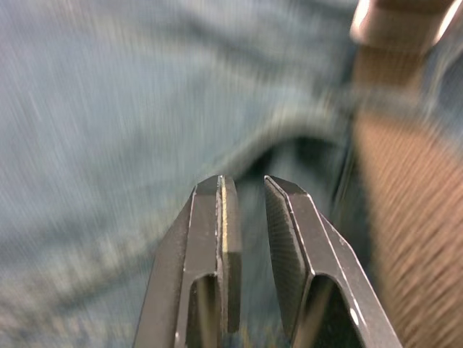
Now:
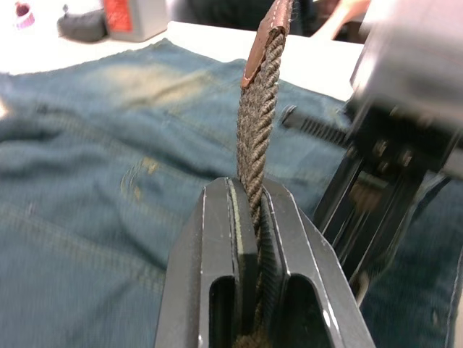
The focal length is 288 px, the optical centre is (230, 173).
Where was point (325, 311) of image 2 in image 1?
on the gripper
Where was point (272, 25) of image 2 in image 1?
moved
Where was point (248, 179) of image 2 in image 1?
moved
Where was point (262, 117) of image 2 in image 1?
moved
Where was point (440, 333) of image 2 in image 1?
out of view
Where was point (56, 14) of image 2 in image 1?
out of view
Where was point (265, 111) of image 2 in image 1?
moved
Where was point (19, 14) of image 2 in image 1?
out of view
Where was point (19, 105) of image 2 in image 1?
out of view
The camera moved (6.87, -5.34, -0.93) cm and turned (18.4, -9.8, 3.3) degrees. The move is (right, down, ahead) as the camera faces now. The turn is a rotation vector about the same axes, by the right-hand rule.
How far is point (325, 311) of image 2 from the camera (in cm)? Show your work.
Same point in image 1: it moves with the camera, so can't triangulate
Estimated depth ≈ 5.2 cm
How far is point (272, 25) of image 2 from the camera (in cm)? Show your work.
Same point in image 1: it moved, so can't triangulate
Estimated depth ≈ 8.4 cm
